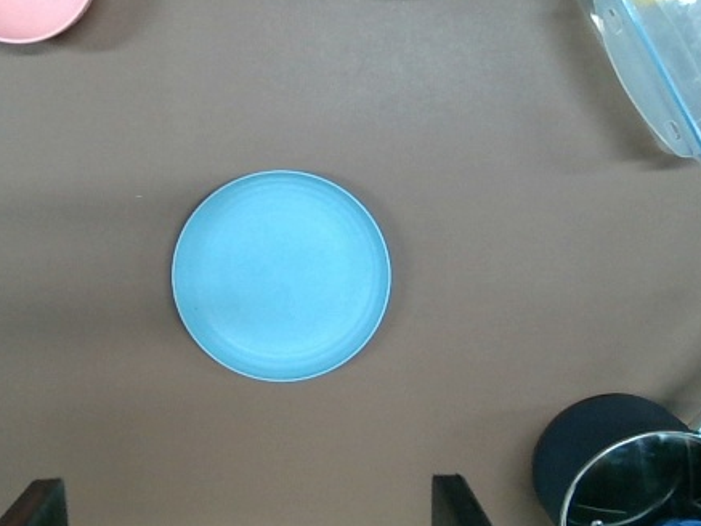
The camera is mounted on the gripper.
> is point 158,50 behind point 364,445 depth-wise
No
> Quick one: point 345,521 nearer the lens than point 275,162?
No
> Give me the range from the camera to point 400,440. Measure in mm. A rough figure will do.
637
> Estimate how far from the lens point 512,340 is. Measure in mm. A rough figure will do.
622
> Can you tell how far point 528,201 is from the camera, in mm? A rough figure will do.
592
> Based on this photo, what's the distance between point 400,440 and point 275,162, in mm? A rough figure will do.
305
